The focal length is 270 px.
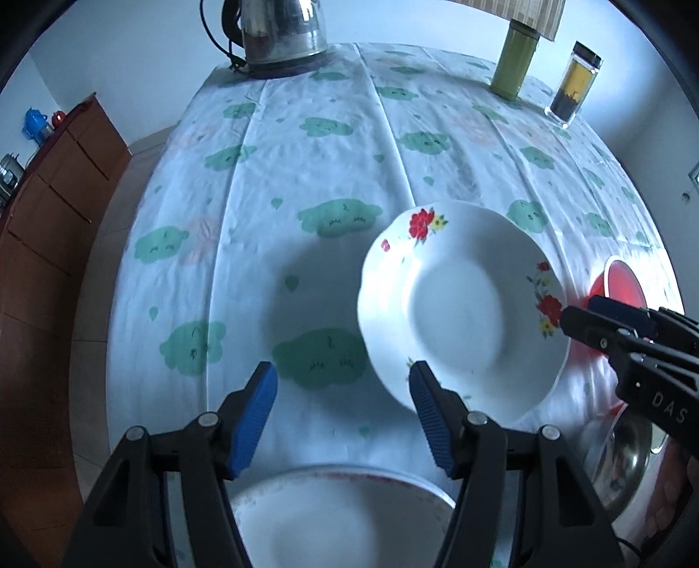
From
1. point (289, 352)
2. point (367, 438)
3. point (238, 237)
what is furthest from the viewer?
point (238, 237)

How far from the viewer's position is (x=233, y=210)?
0.765 ft

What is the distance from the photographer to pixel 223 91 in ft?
1.110

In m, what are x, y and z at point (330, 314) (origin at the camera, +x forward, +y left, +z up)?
(0.197, 0.009, -0.012)

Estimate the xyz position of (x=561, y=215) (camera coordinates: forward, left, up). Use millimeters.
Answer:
(234, -268, 102)

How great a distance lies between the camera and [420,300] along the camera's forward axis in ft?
0.654

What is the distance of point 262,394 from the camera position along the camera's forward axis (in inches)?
3.71

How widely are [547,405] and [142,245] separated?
0.421m

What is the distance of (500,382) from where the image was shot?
0.172 m

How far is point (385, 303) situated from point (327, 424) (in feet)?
0.307

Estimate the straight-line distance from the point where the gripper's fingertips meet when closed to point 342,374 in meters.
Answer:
0.055

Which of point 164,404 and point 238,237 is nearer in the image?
point 164,404

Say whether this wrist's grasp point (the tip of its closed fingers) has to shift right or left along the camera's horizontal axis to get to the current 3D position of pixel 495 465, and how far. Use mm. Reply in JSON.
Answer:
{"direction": "right", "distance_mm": 42}

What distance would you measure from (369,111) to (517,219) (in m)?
0.227

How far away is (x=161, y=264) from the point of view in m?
0.215

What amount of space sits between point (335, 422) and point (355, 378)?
0.113ft

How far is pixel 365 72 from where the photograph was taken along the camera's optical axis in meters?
0.342

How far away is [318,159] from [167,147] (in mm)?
242

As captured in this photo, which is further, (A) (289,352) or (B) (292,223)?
(B) (292,223)

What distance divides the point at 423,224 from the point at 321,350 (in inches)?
4.83

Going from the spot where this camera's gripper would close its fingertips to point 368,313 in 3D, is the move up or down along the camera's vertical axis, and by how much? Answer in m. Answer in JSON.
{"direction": "up", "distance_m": 0.026}

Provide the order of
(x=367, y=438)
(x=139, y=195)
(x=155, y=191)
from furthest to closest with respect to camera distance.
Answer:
(x=139, y=195) > (x=155, y=191) > (x=367, y=438)

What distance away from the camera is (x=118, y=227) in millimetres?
1248

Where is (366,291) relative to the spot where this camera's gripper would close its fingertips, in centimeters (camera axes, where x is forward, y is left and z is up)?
(4.3, -1.6, 3.9)

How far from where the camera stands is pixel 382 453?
16.2 cm

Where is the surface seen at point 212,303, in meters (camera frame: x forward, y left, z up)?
(0.201, 0.106, -0.004)

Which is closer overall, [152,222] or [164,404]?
[164,404]
